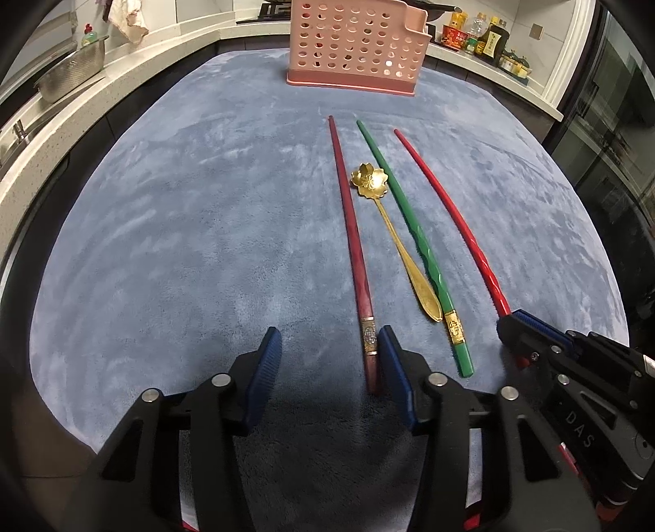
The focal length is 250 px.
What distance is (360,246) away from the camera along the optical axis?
151 millimetres

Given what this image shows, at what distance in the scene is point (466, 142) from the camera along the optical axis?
243 mm

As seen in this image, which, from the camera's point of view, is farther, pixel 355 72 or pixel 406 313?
pixel 355 72

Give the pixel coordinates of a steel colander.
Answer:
(69, 73)

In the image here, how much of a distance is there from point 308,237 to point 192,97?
29.1 cm

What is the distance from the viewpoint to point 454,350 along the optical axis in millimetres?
125

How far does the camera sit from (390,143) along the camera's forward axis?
21.3 centimetres

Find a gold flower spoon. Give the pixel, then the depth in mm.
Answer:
(392, 237), 159 mm

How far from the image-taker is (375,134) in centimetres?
21.8

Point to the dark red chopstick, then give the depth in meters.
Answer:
[353, 253], 0.147 meters

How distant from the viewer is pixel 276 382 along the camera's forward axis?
0.110 metres

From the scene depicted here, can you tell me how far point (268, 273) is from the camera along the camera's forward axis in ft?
0.452

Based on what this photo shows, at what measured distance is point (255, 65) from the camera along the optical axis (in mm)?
319

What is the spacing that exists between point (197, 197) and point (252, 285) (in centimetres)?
8.3

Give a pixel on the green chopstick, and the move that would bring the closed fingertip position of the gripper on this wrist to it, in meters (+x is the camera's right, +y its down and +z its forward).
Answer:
(418, 235), offset (0.060, -0.055, 0.028)

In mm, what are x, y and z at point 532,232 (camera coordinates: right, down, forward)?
(196, -32, 182)

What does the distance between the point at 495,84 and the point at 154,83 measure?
39.37 inches

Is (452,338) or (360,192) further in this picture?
(360,192)

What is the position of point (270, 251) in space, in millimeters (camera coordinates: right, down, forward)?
(-34, -9, 144)

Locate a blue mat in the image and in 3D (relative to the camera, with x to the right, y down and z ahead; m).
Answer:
[185, 228], at (-0.095, -0.025, 0.146)

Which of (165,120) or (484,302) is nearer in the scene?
(484,302)

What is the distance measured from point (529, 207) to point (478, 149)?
9.4 cm
